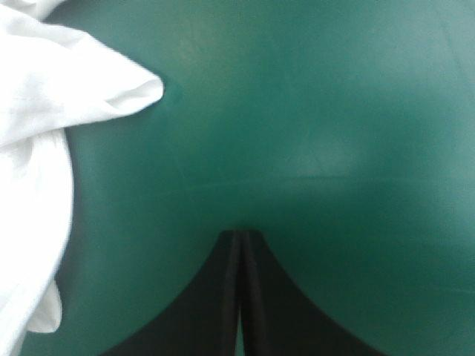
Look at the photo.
Is the pointing axis of your fingers within 36 millimetres of the T-shirt seen at (x=51, y=96)? Answer: Nope
Along the approach direction, how far must the gripper still advance to reach the T-shirt seen at (x=51, y=96), in mm? Answer: Roughly 27 millimetres
